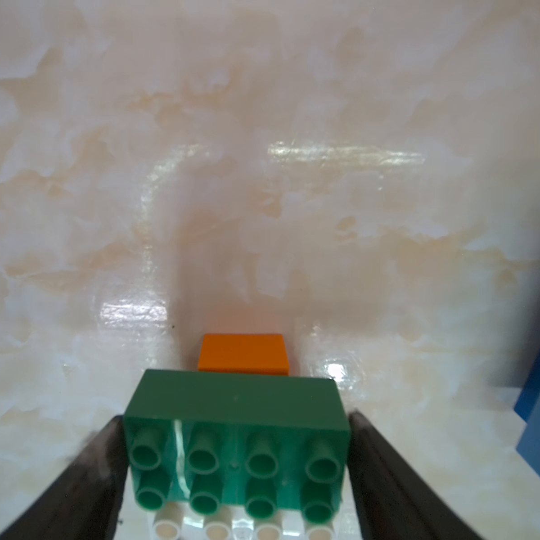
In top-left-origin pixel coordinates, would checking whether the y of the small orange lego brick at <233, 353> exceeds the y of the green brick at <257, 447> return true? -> no
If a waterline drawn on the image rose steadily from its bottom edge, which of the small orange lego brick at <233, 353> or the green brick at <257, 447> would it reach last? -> the small orange lego brick
